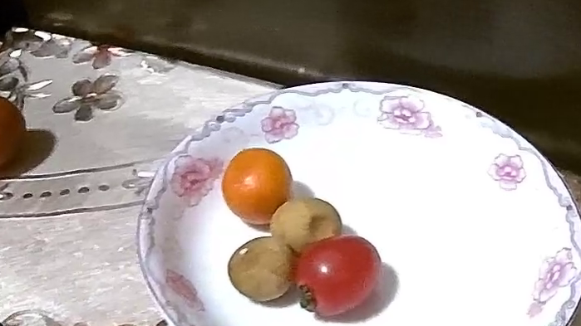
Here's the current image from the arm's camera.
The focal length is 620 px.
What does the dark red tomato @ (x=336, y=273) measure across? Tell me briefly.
I'd say 3.2 centimetres.

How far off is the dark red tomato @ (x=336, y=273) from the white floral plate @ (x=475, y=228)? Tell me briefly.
The distance is about 7.8 centimetres.

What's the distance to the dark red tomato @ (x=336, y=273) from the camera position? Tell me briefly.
About 22.2 centimetres from the camera.

